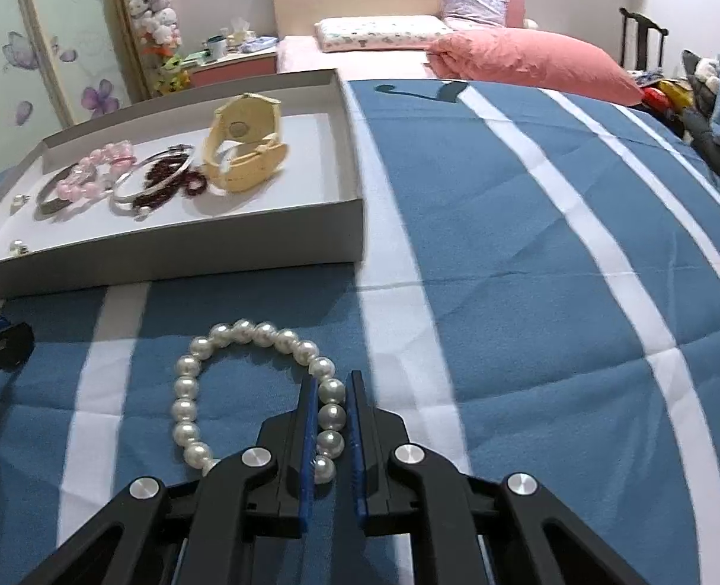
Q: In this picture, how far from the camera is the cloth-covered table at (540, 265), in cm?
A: about 16.7 centimetres
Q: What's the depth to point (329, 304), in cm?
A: about 15.4 centimetres
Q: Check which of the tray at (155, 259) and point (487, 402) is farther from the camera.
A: the tray at (155, 259)
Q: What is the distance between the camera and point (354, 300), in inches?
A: about 6.1 inches
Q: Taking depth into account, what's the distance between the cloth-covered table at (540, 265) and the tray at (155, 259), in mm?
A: about 186 millimetres
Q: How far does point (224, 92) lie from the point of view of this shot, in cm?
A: about 27.3 centimetres
